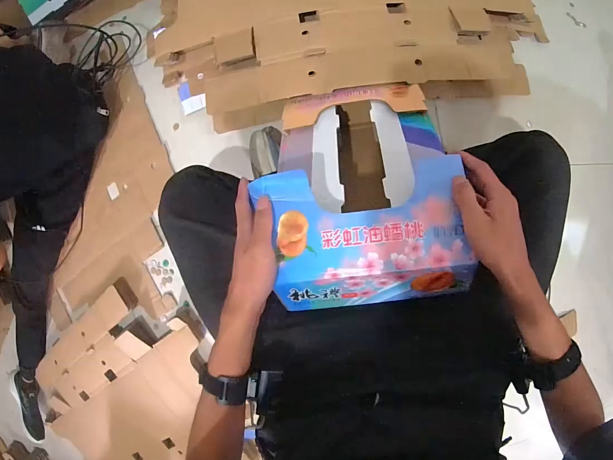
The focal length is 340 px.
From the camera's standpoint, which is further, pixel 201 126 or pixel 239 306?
pixel 201 126

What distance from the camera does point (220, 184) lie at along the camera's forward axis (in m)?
0.510

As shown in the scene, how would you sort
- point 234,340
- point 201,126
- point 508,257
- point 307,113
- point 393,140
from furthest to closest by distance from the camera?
point 201,126
point 307,113
point 393,140
point 234,340
point 508,257

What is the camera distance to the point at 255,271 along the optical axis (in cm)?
36.8

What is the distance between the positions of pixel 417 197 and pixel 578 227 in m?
0.639

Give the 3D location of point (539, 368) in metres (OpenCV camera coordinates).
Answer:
(0.259, 0.149, 0.293)

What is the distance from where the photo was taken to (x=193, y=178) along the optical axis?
1.719 feet

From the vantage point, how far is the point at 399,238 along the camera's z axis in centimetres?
36.8

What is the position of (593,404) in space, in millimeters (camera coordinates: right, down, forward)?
(332, 192, 252)

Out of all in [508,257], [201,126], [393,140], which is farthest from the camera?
[201,126]

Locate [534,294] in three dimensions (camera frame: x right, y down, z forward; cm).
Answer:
(23.3, 6.0, 29.1)

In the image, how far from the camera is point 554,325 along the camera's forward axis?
280 millimetres

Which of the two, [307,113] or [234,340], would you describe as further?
[307,113]

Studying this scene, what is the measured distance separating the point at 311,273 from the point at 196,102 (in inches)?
21.26

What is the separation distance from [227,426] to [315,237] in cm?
24.4

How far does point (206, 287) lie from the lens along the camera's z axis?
1.626ft

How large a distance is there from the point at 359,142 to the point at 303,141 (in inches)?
5.73

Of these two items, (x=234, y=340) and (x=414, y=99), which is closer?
(x=234, y=340)

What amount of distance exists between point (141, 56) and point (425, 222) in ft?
2.612

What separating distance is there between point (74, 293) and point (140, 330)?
258mm

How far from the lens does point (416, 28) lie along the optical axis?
1.866ft

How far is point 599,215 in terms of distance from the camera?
660 mm

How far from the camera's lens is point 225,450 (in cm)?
33.3
